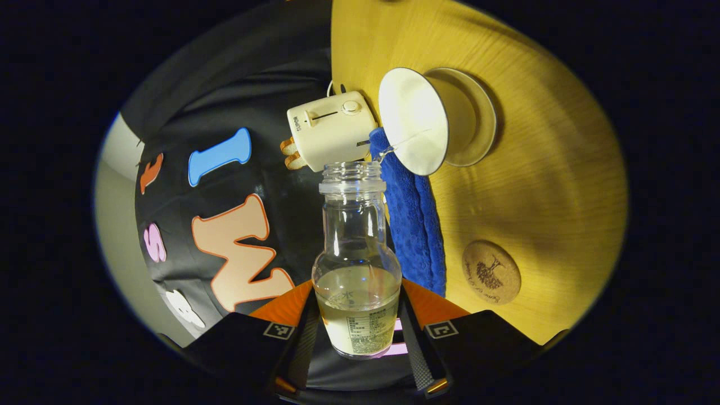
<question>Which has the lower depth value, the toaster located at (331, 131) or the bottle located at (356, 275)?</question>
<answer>bottle</answer>
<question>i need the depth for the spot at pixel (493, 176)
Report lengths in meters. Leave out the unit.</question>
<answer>0.123</answer>
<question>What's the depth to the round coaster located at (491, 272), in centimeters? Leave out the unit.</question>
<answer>14.3</answer>
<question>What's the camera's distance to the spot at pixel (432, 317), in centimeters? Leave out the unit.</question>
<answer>7.3</answer>
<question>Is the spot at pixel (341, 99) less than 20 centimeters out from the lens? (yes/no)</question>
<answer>no</answer>
